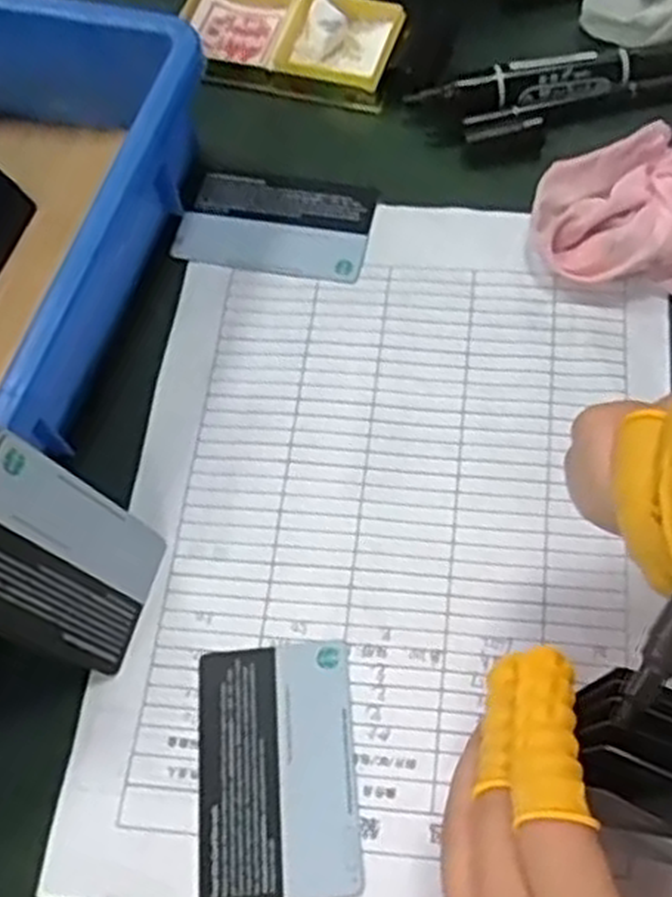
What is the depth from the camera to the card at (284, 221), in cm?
41.5
